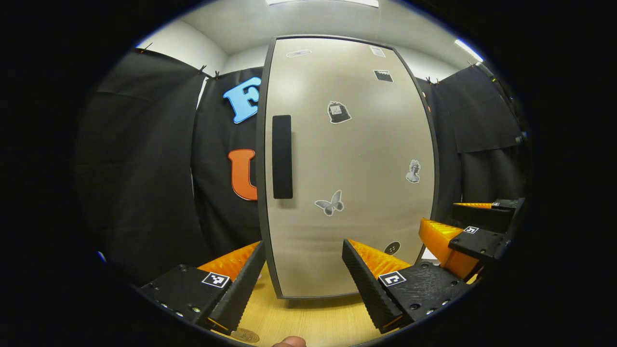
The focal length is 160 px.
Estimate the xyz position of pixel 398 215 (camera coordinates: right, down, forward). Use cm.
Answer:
(17.2, 8.5, 24.7)

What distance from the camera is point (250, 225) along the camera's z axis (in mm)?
702

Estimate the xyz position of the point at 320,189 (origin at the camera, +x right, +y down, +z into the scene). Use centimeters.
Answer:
(2.0, 2.4, 24.3)

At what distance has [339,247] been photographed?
9.65 inches

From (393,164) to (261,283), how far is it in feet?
2.06

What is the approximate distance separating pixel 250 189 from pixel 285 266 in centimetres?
52.8

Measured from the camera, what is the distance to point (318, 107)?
0.24m

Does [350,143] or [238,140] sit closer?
[350,143]

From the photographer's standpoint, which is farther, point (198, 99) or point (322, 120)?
point (198, 99)

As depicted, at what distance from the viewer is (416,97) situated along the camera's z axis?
0.24 metres

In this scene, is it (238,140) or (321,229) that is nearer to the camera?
(321,229)

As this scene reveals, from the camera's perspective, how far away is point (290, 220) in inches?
9.50

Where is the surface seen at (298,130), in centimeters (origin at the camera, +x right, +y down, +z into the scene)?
(-1.5, -8.4, 24.0)

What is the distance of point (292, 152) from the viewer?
0.788ft

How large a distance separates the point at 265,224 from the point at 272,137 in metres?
0.16

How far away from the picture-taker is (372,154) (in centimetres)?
24.5

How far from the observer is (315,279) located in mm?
246

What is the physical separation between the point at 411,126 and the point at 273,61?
32.8 centimetres

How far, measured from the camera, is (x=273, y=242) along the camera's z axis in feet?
0.79

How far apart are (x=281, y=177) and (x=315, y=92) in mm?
182

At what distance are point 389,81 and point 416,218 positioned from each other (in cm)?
33.9
